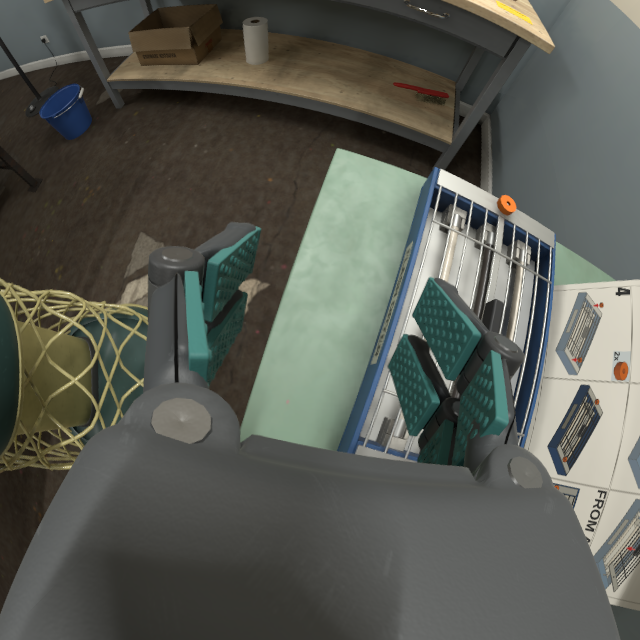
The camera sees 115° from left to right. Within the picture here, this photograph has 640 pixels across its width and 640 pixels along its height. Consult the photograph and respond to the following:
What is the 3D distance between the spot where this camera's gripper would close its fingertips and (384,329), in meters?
0.224

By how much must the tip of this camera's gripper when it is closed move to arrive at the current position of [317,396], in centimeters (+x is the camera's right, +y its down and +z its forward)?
(-0.7, 8.7, 22.5)

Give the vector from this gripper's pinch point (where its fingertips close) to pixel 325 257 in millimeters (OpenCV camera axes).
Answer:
(2, -75, 257)

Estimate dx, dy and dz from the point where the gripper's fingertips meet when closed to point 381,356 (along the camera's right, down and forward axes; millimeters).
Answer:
(57, 37, 184)

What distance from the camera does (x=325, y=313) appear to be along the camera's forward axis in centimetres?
37.3

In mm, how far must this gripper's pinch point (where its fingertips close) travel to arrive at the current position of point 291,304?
246

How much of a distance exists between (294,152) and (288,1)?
91.9 centimetres

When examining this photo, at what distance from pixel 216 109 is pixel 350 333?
1622mm

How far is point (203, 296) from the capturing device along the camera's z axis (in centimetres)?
9.7

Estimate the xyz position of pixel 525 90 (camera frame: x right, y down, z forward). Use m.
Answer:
(0.984, -1.099, 1.027)

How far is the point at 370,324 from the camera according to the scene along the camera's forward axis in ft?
1.230

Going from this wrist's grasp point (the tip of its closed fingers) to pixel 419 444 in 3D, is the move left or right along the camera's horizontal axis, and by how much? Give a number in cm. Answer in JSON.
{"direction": "right", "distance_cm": 3.4}

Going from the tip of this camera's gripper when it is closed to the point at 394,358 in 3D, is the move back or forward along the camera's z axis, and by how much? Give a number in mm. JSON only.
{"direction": "forward", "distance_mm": 19}

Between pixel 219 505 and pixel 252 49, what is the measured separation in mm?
1666

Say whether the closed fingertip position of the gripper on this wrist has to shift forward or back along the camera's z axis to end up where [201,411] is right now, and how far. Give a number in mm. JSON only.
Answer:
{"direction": "back", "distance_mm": 90}

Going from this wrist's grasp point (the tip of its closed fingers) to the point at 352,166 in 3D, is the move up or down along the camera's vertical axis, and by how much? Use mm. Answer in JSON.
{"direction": "up", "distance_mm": 217}

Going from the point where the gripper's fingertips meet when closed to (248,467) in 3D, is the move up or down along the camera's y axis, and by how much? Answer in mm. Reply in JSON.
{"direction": "down", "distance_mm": 18}

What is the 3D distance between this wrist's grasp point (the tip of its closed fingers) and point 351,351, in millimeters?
243

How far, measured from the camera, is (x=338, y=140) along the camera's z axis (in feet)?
4.551

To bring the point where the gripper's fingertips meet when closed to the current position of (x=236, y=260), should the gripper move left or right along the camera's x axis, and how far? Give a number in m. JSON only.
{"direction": "left", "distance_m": 0.031}
